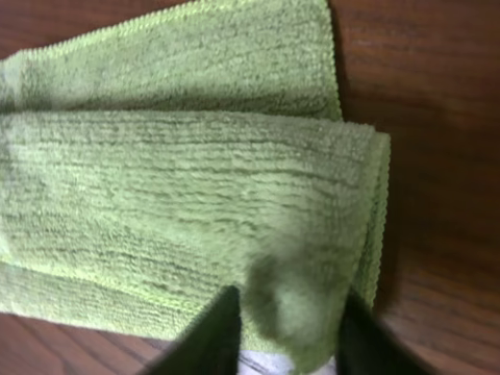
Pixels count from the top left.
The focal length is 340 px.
fingertips → the green cloth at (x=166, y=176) ... 5.5 cm.
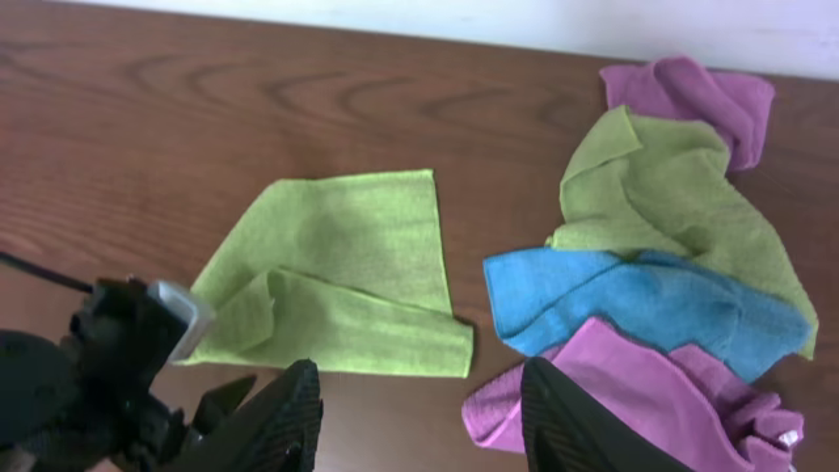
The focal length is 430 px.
fingertips → the blue cloth at (x=677, y=306) ... 36.5 cm.
